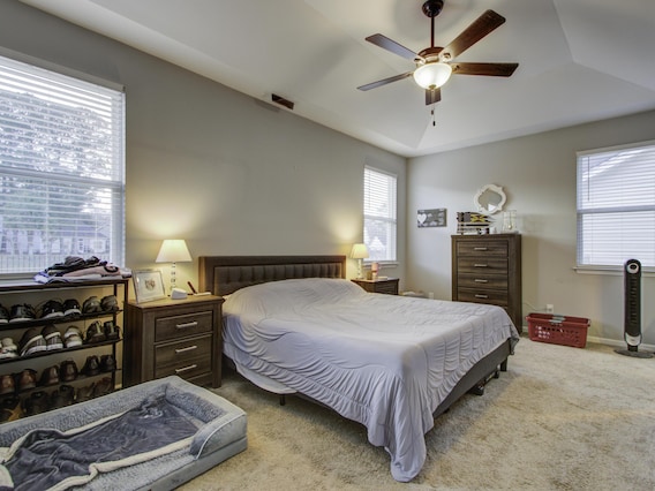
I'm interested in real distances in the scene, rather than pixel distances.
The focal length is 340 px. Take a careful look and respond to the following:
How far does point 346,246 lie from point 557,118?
10.9ft

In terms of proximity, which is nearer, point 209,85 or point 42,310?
point 42,310

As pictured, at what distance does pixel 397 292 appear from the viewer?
5282mm

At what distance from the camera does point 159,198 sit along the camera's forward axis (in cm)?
324

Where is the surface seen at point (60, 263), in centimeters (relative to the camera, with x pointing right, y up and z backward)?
(-205, -14, -269)

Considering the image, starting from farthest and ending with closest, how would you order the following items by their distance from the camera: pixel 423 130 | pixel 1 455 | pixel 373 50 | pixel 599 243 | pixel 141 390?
1. pixel 423 130
2. pixel 599 243
3. pixel 373 50
4. pixel 141 390
5. pixel 1 455

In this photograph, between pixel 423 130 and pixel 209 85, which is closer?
pixel 209 85

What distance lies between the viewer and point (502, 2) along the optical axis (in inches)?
111

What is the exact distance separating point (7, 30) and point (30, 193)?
1147 millimetres

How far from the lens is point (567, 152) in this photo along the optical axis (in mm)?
4591

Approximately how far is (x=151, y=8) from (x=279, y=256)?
2598 millimetres

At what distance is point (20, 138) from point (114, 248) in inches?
39.8

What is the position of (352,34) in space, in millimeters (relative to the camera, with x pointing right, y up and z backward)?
(245, 2053, -3266)

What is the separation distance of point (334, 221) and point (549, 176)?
3.17 m

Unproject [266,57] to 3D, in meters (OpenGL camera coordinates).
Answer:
(-0.58, 1.82, -3.29)

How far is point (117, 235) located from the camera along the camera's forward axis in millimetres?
3032

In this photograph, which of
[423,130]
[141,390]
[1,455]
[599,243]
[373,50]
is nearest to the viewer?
[1,455]

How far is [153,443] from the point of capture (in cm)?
202

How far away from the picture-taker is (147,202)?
3.15 meters

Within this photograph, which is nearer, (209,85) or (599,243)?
(209,85)

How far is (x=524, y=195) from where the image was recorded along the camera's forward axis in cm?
496

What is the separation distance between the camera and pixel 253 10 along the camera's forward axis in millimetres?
2831

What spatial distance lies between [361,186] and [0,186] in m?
4.09
